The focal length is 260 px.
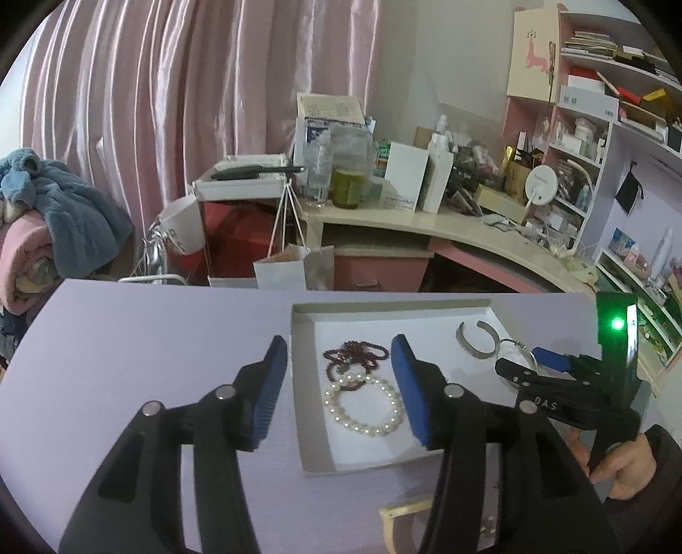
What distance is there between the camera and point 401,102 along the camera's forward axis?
2.668ft

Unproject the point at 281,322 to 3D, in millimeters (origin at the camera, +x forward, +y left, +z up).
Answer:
(303, 69, -52)

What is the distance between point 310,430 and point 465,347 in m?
0.211

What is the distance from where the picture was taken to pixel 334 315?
1.018ft

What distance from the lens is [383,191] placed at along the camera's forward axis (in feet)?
2.295

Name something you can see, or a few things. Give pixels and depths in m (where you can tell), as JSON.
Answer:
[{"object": "pearl bracelet", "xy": [362, 428]}, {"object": "red beads", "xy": [354, 354], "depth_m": 0.267}]

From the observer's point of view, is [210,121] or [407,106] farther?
[407,106]

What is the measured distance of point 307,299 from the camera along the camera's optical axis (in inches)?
13.46

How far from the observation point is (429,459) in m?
0.182

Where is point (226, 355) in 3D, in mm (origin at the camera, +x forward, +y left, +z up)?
(251, 121, -82)

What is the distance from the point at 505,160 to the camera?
0.919 metres

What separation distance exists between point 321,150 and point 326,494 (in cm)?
61.7

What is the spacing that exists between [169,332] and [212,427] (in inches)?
10.15

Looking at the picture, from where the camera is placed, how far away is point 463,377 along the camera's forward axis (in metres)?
0.260

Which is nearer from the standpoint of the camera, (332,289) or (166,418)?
(166,418)

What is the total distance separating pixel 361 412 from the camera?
22.0 centimetres

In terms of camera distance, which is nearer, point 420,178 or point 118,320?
point 118,320

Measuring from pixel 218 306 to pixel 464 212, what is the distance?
0.823m
